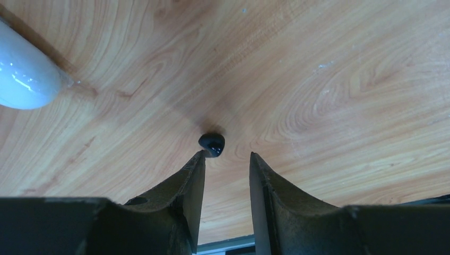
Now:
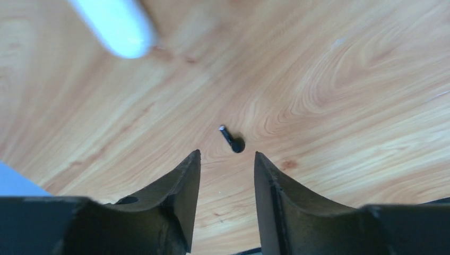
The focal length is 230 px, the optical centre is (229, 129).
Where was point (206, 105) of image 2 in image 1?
[160, 137]
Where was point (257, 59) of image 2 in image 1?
[214, 89]
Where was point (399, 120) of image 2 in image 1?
[393, 141]
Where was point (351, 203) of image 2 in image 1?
[337, 204]
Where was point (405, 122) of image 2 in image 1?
[400, 142]
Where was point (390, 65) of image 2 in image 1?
[391, 89]
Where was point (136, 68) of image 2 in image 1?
[56, 105]
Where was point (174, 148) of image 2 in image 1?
[136, 174]
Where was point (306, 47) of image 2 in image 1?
[279, 73]
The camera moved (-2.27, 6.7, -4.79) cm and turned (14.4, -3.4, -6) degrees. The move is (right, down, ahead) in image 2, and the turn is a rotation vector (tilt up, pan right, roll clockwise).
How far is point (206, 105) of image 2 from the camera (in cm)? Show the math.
In image 1: (160, 137)
Lens distortion: small
Without the rotation = (160, 137) rotated by (-14.4, 3.4, 6) degrees = (169, 189)
Parallax in y = 189 - 105 = 84 px
Pixels from centre = 189 - 129 = 60 px
Depth = (focal length · move down - pixels from centre · move ahead) / parallax = (230 · 6.7 - 60 · (-4.79)) / 84 = (1541 - (-287.4)) / 84 = 1828.4 / 84 = 21.8 cm
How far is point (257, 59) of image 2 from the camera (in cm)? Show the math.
In image 1: (214, 89)
Lens distortion: small
Without the rotation = (214, 89) rotated by (-14.4, 3.4, 6) degrees = (229, 147)
Parallax in y = 147 - 59 = 88 px
Pixels from centre = 147 - 129 = 18 px
Depth = (focal length · move down - pixels from centre · move ahead) / parallax = (230 · 6.7 - 18 · (-4.79)) / 88 = (1541 - (-86.22)) / 88 = 1627.22 / 88 = 18.5 cm
